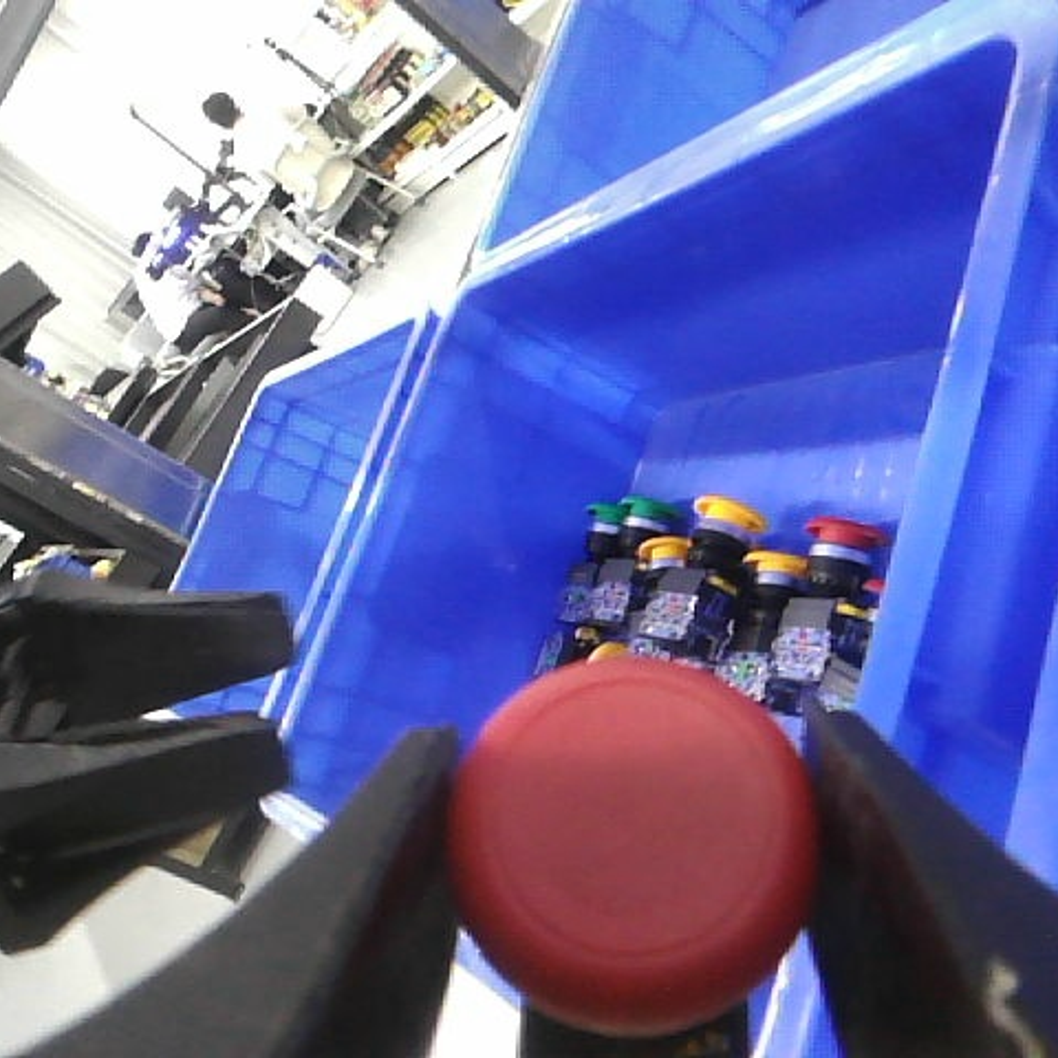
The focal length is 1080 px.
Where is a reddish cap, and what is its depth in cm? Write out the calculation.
Location: (633, 825)
Edge pixels: (501, 710), (766, 975)
Apparent span = √((766 - 501)² + (975 - 710)²) = 375 px
Real span ≈ 3.3 cm
Depth = focal length · real span / apparent span = 1080 · 3.3 / 375 = 9.5 cm
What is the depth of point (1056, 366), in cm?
28.1
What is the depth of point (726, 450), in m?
0.62
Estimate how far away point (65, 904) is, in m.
0.27
